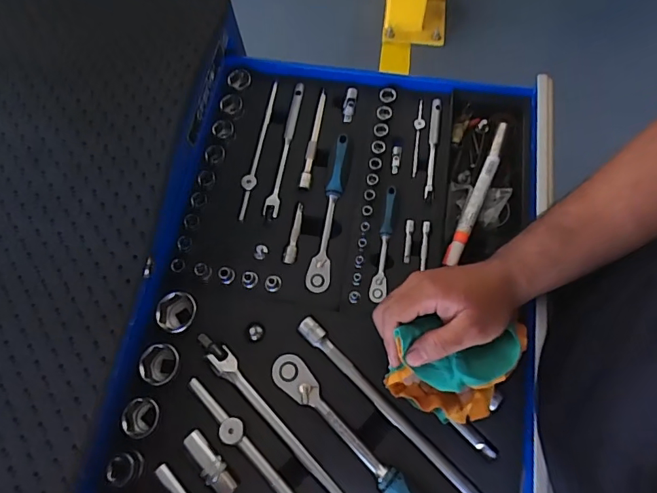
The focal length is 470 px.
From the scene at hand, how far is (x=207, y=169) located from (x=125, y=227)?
5.44 inches

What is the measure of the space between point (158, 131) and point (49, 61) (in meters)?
0.158

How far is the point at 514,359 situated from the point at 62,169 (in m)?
0.454

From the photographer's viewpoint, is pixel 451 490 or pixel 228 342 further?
pixel 228 342

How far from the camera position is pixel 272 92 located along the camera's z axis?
0.595 metres

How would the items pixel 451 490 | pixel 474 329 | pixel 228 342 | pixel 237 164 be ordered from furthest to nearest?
pixel 237 164 > pixel 228 342 > pixel 451 490 > pixel 474 329

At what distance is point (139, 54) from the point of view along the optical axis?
480mm

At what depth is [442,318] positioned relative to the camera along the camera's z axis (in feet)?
1.357

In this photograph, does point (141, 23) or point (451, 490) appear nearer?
point (451, 490)

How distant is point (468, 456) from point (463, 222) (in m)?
0.231

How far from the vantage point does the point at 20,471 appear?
38.6 centimetres

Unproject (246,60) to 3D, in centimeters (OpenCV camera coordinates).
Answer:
(-10.3, -23.5, 57.9)

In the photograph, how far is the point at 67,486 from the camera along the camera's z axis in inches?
15.01

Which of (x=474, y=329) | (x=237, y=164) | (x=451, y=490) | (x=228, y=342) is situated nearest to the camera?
(x=474, y=329)

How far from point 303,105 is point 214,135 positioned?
0.117 metres

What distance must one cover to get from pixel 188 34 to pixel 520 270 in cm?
42.0

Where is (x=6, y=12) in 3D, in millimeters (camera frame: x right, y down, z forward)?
(-360, -263, 514)

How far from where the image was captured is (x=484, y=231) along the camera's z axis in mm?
526

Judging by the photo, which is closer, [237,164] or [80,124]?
[80,124]

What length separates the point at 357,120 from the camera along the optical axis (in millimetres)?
565

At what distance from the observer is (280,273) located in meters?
0.508

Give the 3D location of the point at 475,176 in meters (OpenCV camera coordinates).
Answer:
(0.176, -0.084, 0.557)

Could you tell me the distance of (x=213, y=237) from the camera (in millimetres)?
520
